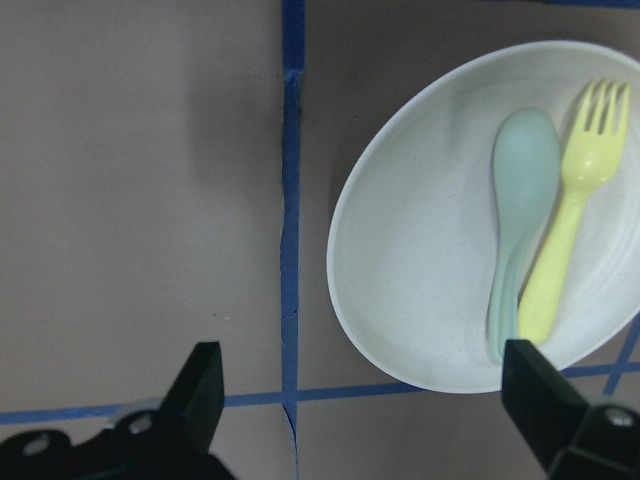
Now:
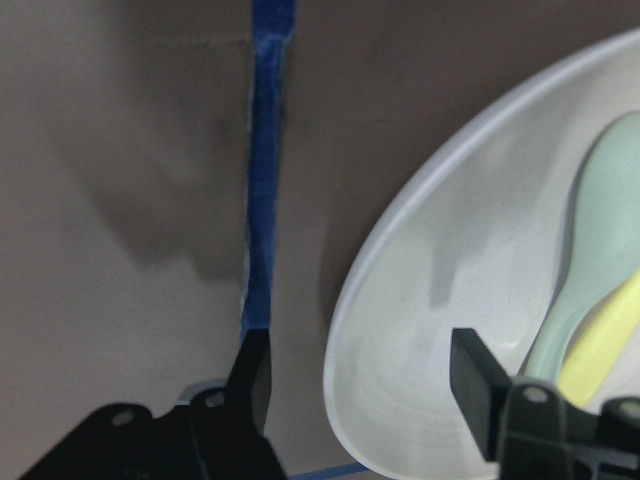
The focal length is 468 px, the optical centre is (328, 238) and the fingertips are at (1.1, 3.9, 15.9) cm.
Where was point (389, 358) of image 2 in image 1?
[382, 285]
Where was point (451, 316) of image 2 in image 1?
[423, 253]
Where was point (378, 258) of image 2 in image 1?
[355, 190]
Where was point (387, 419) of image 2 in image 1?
[383, 333]
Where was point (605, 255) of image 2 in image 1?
[520, 205]
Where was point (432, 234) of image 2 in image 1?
[396, 187]
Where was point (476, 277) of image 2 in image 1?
[435, 223]
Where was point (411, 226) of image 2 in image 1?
[378, 177]
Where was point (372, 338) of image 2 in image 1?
[366, 266]
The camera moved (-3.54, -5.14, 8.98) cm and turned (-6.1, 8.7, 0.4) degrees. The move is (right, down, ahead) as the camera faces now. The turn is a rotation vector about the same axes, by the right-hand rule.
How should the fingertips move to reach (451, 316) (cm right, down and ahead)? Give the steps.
In image 1: (423, 253)
Lens distortion: small
Corrected for the turn = (423, 253) rotated by (6.1, -8.7, -0.4) degrees = (351, 203)
Disparity in y = 203 − 316 = -113 px
Pixels from centre = 203 − 238 = -35 px
Depth = (focal length × move down − pixels from centre × move ahead) / disparity = (468 × (-5.14) − (-35) × 8.98) / (-113) = (-2405.52 − (-314.3)) / (-113) = -2091.22 / (-113) = 18.5 cm
Right of the camera = (x − centre x) × depth / focal length = (451 − 328) × 18.5 / 468 = 4.9 cm
Down from the camera = (y − centre y) × depth / focal length = (316 − 238) × 18.5 / 468 = 3.1 cm
Offset = (right, down, depth) − fingertips = (4.9, 3.1, 18.5) − (1.1, 3.9, 15.9) = (3.8, -0.8, 2.6) cm
Would closing now pinch that exact spot? no
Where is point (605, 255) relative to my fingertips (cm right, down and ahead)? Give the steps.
In image 1: (520, 205)
Lens distortion: small
Corrected for the turn = (520, 205) rotated by (6.1, -8.7, -0.4) degrees = (443, 156)
Disparity in x = 443 − 605 = -162 px
Pixels from centre = 443 − 328 = 115 px
Depth = (focal length × move right − pixels from centre × move ahead) / disparity = (468 × (-3.54) − 115 × 8.98) / (-162) = (-1656.72 − 1032.7) / (-162) = -2689.42 / (-162) = 16.6 cm
Right of the camera = (x − centre x) × depth / focal length = (605 − 328) × 16.6 / 468 = 9.8 cm
Down from the camera = (y − centre y) × depth / focal length = (255 − 238) × 16.6 / 468 = 0.6 cm
Offset = (right, down, depth) − fingertips = (9.8, 0.6, 16.6) − (1.1, 3.9, 15.9) = (8.7, -3.3, 0.7) cm
Would closing now pinch that exact spot? no
